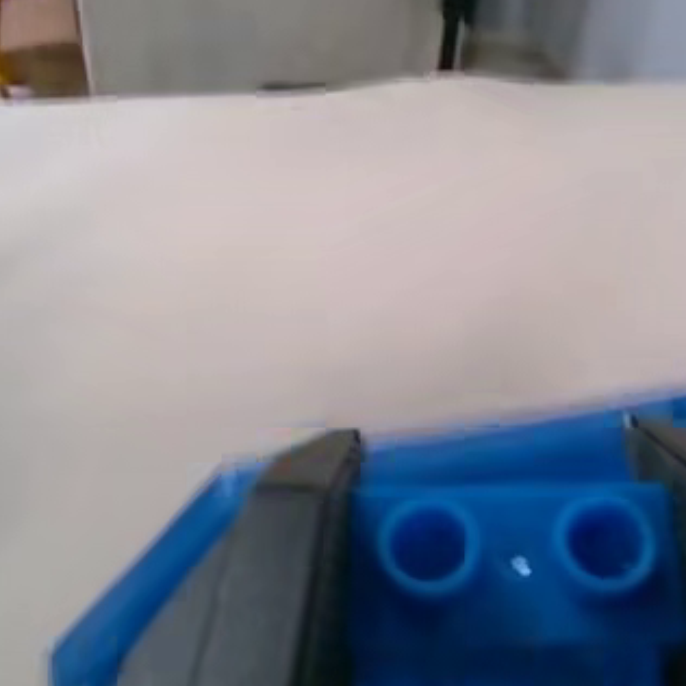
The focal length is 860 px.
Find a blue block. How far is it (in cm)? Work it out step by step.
Location: (467, 576)
Edge pixels: (515, 488), (519, 668)
Apparent size = sqrt((519 - 515)**2 + (668 - 488)**2) = 180 px
Real size ~ 1.6 cm
Depth = focal length * real size / apparent size = 860 * 1.6 / 180 = 7.6 cm
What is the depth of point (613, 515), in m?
0.079
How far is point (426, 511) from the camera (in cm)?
7.9
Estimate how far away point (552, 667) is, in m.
0.076
